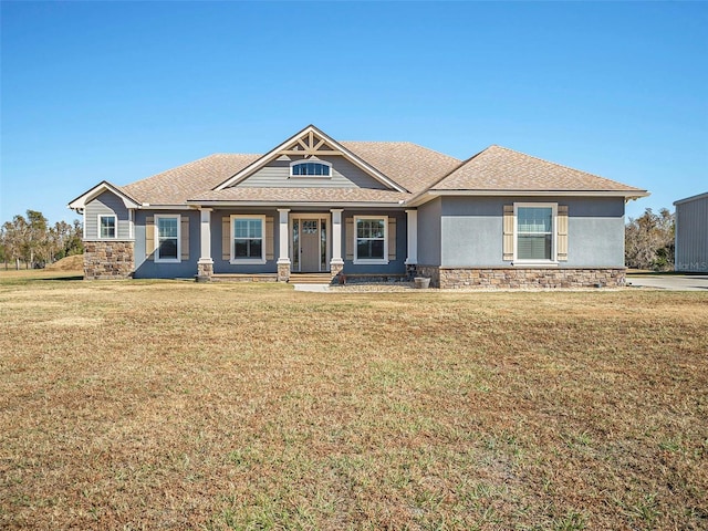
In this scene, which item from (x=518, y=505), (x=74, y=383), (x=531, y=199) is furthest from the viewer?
(x=531, y=199)

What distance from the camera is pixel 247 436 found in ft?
13.0

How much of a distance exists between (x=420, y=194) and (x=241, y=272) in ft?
26.0

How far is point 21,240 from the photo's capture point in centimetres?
3888

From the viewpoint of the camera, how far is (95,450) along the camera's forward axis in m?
3.71

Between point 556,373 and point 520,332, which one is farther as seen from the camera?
point 520,332

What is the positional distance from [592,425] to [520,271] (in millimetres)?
12751

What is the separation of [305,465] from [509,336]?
4981 mm

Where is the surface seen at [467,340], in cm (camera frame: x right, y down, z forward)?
(167, 110, 747)

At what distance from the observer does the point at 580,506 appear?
299 centimetres

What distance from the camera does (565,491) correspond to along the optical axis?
315 cm

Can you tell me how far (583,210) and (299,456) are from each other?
51.2 ft

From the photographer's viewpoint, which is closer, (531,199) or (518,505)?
(518,505)

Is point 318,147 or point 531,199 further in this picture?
point 318,147

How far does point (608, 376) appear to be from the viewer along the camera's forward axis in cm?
563

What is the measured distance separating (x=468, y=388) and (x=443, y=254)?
11.4m

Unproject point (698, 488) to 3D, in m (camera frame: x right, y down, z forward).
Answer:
(2.17, 1.40, 3.18)

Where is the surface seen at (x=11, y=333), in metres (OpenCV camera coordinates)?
(-5.35, 1.06, 7.90)

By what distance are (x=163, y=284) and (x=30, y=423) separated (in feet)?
45.8

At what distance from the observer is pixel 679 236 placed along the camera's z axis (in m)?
28.4

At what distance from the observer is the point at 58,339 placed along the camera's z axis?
7.48m

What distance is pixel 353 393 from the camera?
5020 millimetres

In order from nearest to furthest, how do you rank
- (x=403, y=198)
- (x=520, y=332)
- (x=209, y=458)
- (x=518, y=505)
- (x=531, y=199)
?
(x=518, y=505) → (x=209, y=458) → (x=520, y=332) → (x=531, y=199) → (x=403, y=198)
